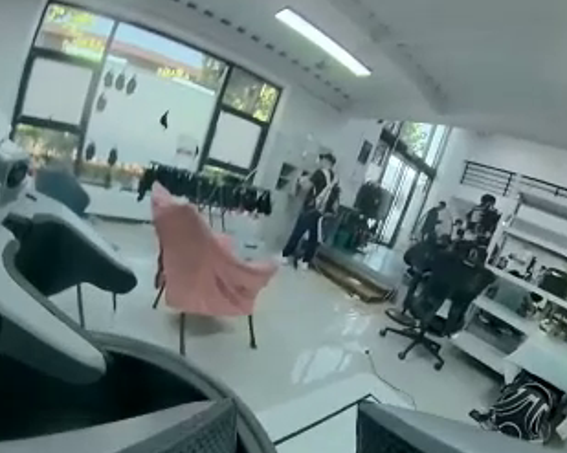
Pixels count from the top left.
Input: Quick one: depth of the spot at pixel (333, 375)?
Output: ~1.67 meters
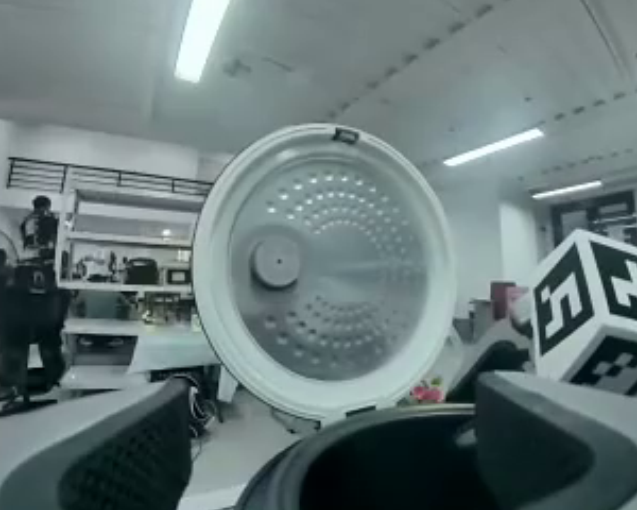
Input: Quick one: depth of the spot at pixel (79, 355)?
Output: ~2.86 meters
